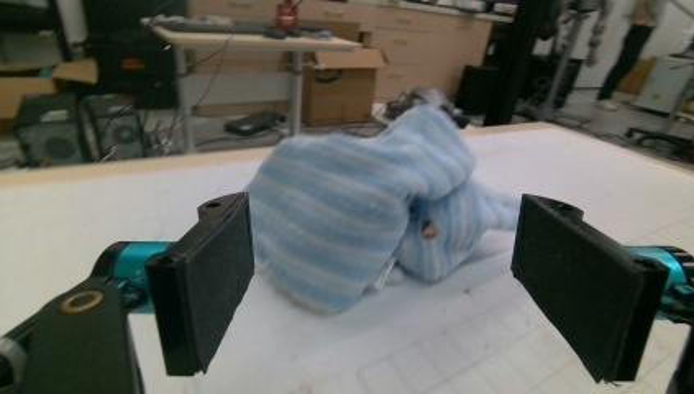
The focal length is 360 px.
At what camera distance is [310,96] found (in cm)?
237.2

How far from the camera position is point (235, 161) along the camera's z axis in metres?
0.379

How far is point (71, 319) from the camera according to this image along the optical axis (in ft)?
0.181

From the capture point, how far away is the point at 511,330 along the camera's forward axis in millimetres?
211

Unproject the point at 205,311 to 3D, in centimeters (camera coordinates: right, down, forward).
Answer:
(-2.8, 2.3, 7.2)

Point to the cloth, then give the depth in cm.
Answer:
(369, 222), 20.1 cm

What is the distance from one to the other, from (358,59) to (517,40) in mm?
1186

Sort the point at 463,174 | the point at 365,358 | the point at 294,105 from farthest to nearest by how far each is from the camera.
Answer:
the point at 294,105, the point at 463,174, the point at 365,358

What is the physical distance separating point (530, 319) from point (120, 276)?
22.6cm

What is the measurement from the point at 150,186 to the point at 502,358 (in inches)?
11.89

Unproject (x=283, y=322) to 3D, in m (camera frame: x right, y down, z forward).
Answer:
(-0.036, 0.070, 0.198)

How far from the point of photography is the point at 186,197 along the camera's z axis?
0.303 m

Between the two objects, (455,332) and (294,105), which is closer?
(455,332)

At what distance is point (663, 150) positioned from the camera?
285.7 cm

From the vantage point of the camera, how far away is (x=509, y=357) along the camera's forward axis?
19.5 centimetres

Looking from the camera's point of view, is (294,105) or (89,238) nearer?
(89,238)

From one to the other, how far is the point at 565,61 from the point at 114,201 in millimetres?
3894

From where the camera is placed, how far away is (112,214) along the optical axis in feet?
0.887
